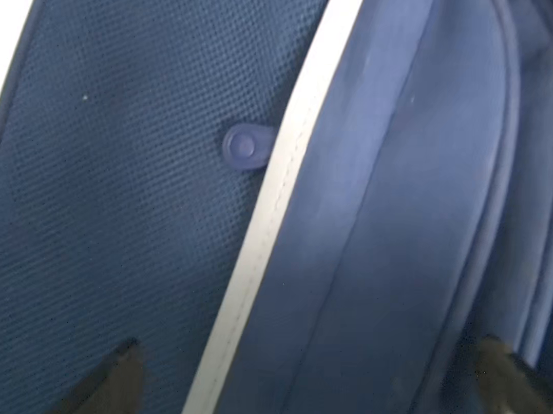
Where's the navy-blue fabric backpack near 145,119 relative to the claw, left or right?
left
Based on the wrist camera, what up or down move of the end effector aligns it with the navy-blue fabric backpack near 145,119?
up: 4.9cm
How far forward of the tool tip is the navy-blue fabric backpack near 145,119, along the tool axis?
4.2cm
